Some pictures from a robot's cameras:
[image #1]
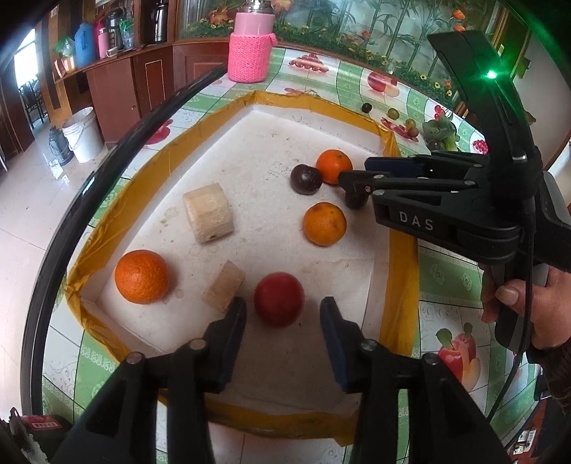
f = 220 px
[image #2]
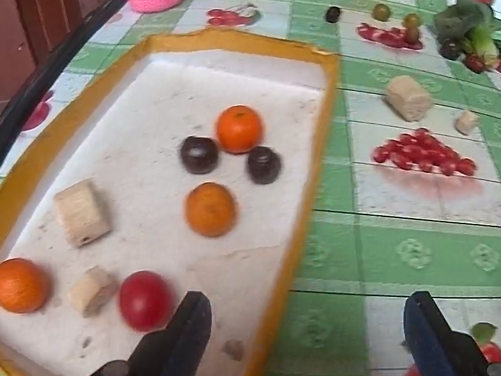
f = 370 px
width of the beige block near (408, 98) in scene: 4 centimeters
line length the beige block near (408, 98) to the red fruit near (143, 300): 25 centimeters
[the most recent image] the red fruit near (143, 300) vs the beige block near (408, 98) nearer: the red fruit
